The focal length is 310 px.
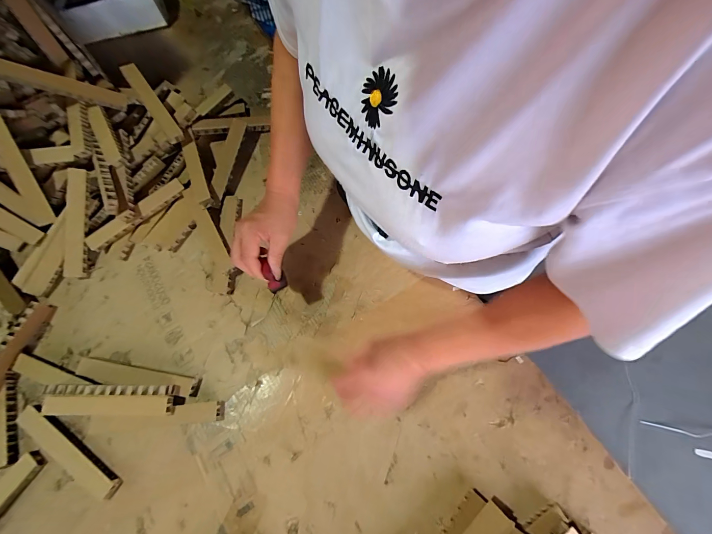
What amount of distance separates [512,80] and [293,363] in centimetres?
47.5

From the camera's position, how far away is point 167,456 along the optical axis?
0.478 meters

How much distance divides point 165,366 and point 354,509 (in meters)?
0.374

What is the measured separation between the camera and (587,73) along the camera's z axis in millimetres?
138

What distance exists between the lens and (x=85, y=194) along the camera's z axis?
611 mm

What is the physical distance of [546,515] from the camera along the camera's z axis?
1.387 feet

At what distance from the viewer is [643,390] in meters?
1.115

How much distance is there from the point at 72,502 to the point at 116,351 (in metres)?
0.219

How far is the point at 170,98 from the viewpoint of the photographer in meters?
0.681

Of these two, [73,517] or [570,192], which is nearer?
[570,192]

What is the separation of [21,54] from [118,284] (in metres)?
0.471

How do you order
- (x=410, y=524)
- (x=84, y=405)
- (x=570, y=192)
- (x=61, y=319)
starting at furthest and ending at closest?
(x=61, y=319)
(x=84, y=405)
(x=410, y=524)
(x=570, y=192)

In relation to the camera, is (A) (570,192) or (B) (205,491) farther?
(B) (205,491)

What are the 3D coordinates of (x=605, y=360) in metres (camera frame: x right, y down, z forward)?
(0.952, 0.356, 1.186)

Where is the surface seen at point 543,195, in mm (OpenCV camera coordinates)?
(108, -41, 180)

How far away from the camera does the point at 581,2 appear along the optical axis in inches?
5.09

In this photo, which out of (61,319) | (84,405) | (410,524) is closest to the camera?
(410,524)

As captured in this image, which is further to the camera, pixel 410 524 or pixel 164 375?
pixel 164 375

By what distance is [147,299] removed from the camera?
0.575 m

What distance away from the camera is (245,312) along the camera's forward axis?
1.831 ft

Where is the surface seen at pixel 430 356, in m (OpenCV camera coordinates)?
(0.088, 0.105, 0.367)

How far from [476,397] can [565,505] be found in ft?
0.574

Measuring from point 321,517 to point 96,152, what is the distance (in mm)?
765
